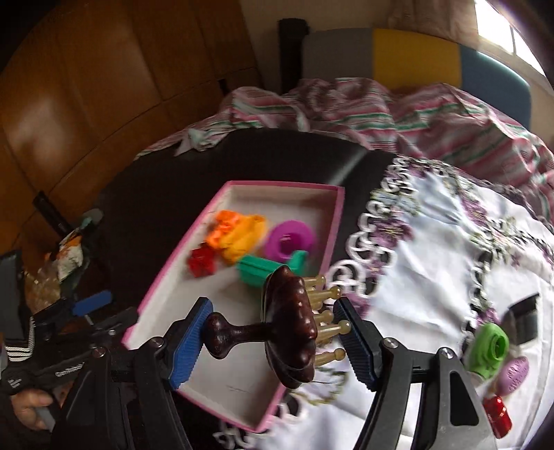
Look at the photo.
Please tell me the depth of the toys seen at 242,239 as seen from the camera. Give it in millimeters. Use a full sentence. The estimated depth of the toys seen at 242,239 from the camera is 257 millimeters.
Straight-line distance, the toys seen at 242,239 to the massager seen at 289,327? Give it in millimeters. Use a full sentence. The segment joining the toys seen at 242,239 and the massager seen at 289,327 has a length of 181 millimeters.
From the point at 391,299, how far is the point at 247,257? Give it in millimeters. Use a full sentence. The distance from the point at 391,299 to the point at 247,257 is 161 millimeters.
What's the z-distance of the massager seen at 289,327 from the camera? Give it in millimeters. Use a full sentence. The distance from the camera to the massager seen at 289,327 is 86 millimeters.
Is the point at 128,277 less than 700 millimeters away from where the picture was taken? yes
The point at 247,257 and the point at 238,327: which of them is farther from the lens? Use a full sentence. Of the two, the point at 247,257 and the point at 238,327, the farther is the point at 247,257.
